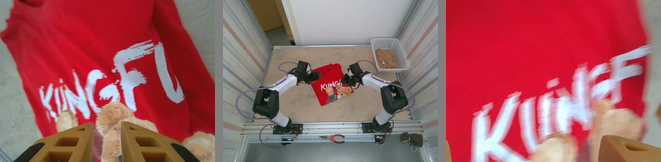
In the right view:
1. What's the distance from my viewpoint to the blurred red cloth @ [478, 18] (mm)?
151
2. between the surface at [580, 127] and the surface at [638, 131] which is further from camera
surface at [638, 131]
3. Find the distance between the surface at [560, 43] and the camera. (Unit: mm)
203
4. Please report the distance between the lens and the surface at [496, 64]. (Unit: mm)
163
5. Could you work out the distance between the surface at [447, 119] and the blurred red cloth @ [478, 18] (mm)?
64
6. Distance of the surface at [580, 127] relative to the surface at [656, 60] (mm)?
189
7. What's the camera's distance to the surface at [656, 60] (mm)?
364
